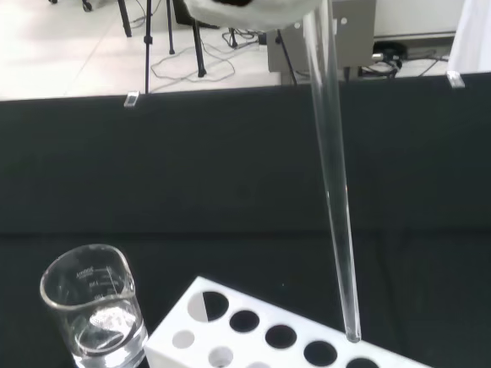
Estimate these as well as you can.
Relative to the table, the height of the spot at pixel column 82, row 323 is 7.2 centimetres.
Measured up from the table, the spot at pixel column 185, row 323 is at 8.9 centimetres.
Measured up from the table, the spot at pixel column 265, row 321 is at 8.9 centimetres.
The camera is 38.8 centimetres above the table.
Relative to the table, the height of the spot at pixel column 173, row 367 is 8.0 centimetres.
